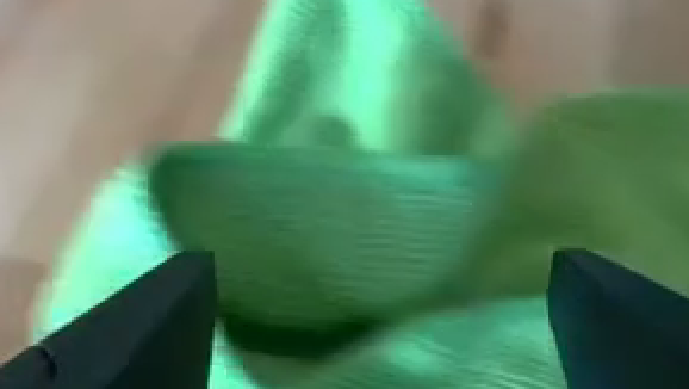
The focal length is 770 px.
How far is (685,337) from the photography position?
79mm

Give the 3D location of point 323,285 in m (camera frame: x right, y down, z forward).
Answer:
(-0.005, 0.021, 0.181)

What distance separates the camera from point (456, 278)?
0.638 ft

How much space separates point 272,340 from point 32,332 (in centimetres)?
8.9

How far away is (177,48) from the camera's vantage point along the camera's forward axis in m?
0.287

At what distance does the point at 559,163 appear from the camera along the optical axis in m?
0.230

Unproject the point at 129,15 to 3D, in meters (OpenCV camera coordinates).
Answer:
(-0.085, -0.071, 0.301)

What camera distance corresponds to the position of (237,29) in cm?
28.8

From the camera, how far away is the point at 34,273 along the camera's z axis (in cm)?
24.1

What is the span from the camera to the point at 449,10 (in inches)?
10.92

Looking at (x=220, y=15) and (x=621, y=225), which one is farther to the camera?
(x=220, y=15)

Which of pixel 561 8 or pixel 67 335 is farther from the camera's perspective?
pixel 561 8

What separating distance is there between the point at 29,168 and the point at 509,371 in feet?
0.574

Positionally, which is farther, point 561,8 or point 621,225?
point 561,8

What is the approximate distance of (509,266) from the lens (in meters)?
0.206

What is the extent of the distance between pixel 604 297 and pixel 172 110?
0.205 meters

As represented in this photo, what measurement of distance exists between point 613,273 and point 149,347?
5.7cm

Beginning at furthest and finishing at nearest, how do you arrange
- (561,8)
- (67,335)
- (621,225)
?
(561,8)
(621,225)
(67,335)

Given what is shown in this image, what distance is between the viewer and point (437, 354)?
7.47 inches

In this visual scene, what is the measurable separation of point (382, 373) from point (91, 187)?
4.92 inches

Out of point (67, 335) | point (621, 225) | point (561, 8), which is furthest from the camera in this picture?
point (561, 8)

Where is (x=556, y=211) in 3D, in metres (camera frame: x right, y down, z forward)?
(0.060, 0.004, 0.220)
